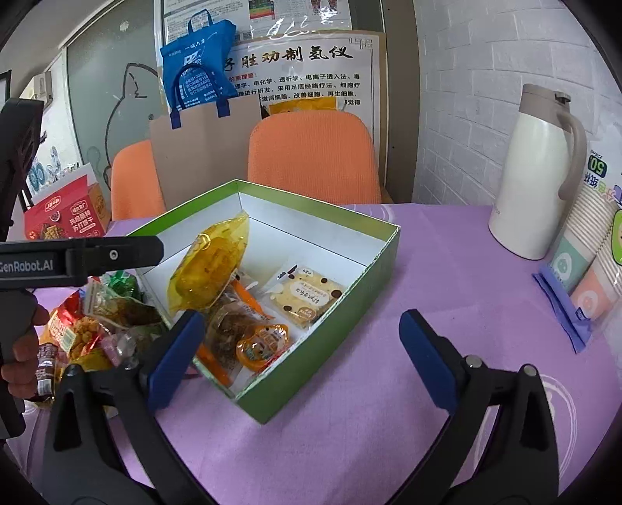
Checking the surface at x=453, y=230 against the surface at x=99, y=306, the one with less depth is the surface at x=99, y=306.
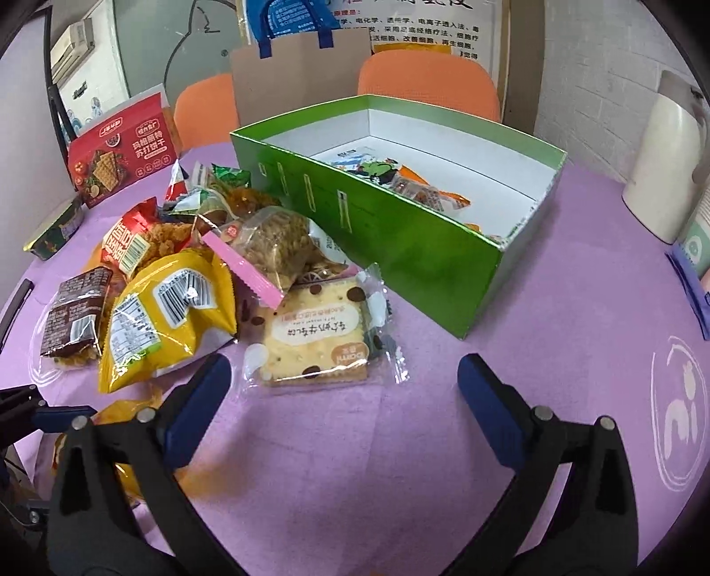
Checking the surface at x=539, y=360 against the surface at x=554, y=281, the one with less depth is the surface at x=539, y=360.
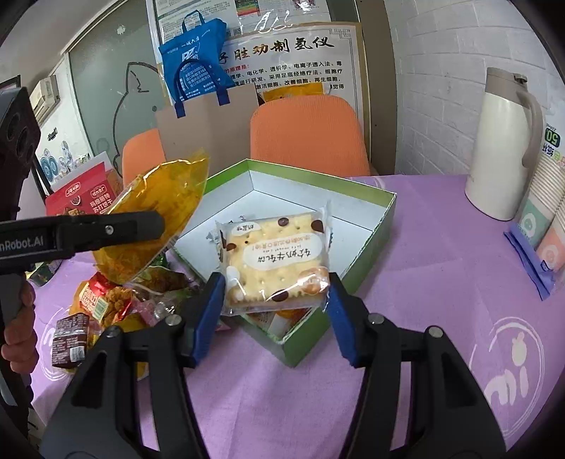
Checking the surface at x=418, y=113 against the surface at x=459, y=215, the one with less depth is the surface at x=459, y=215.
